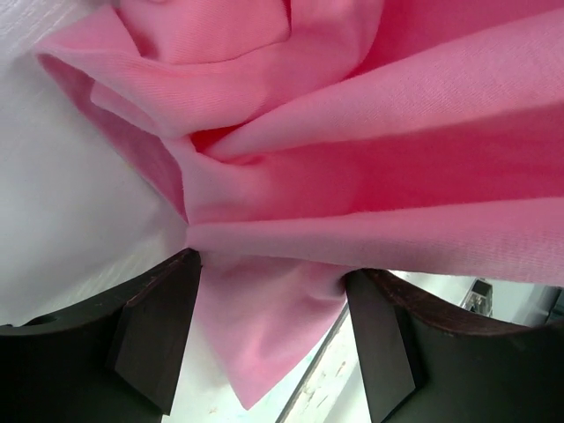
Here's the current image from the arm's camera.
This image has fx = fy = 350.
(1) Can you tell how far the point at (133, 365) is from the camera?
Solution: 3.4 inches from the camera.
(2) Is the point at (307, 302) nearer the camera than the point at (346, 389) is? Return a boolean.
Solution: true
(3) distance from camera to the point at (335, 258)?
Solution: Close to 4.1 inches.
